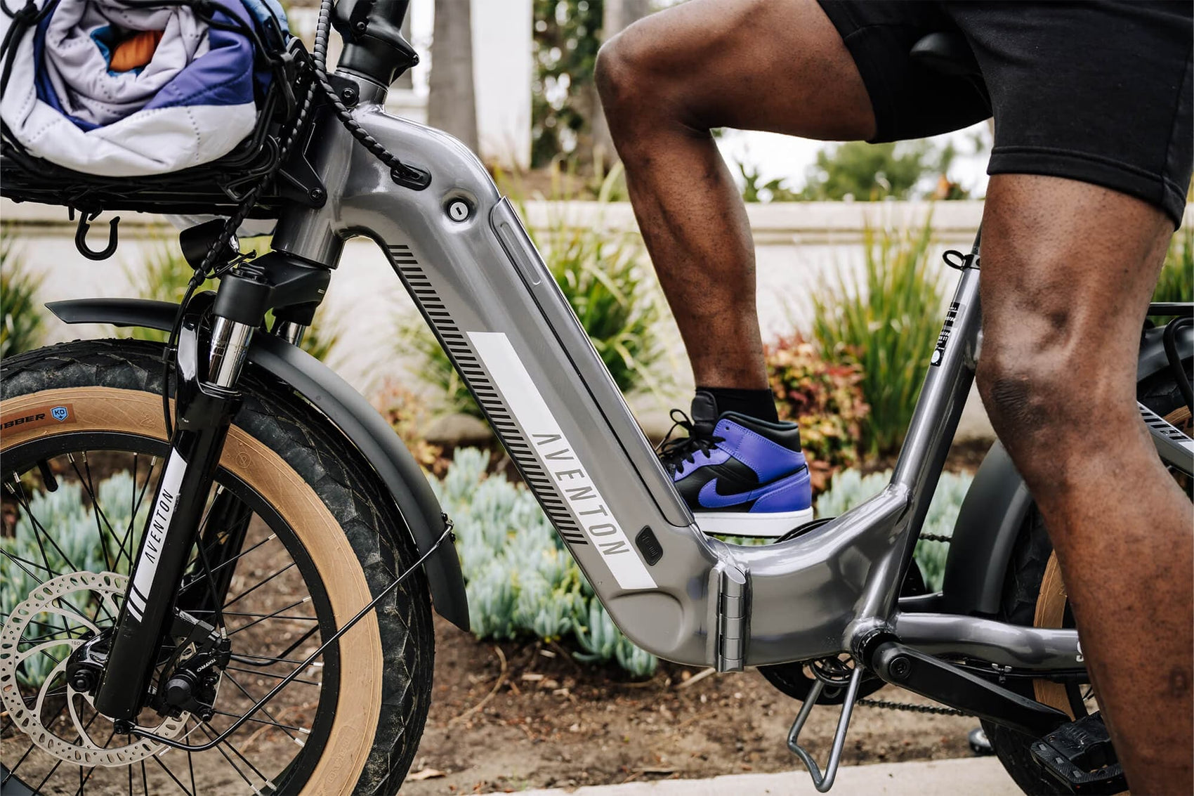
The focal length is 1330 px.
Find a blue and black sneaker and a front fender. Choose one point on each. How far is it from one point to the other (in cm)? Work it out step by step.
Blue and black sneaker: pixel (738, 471), depth ~ 112.2 cm
Front fender: pixel (340, 414), depth ~ 104.8 cm
Gap across the image ~ 32.5 cm
Depth gap = 112.2 - 104.8 = 7.4 cm
Distance = sqrt(gap across the image**2 + depth gap**2) = sqrt(32.5**2 + 7.4**2) = 33.3 cm
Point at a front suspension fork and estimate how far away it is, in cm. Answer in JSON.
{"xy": [177, 502], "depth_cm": 101.5}
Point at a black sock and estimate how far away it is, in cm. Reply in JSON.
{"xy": [744, 402], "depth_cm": 114.4}
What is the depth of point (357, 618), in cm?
104.6
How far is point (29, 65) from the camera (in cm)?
91.3
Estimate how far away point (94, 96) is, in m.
0.920
